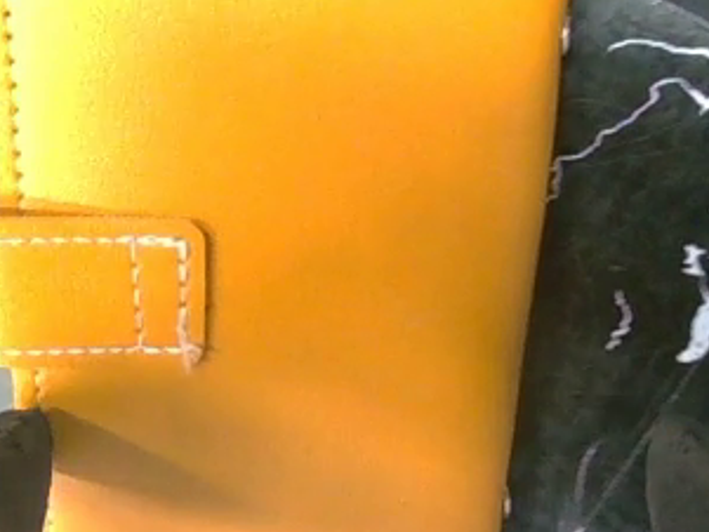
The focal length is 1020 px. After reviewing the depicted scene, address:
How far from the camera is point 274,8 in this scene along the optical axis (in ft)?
0.423

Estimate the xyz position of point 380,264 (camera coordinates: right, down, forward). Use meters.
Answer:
(0.004, 0.000, 0.139)

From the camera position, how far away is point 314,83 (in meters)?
0.132

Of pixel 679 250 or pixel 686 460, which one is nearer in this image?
pixel 686 460

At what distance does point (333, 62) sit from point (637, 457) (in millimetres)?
81

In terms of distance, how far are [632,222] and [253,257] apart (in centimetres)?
5.9

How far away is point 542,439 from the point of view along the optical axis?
0.546 feet

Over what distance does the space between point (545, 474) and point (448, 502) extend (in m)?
0.024

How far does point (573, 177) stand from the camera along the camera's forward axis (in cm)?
15.6

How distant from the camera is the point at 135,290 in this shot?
13.4 centimetres

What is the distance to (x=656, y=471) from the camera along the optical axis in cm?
14.8

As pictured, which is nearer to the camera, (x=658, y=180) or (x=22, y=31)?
(x=22, y=31)

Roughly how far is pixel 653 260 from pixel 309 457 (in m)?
0.060

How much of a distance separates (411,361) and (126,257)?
0.137ft

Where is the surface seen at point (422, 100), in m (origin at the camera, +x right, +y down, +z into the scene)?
(0.009, -0.021, 0.134)

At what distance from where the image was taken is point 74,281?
13.2cm

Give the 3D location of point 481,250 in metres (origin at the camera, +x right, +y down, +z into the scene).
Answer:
(0.018, -0.002, 0.141)

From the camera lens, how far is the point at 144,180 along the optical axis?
5.23 inches

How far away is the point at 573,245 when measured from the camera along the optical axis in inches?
6.23

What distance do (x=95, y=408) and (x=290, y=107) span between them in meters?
0.049
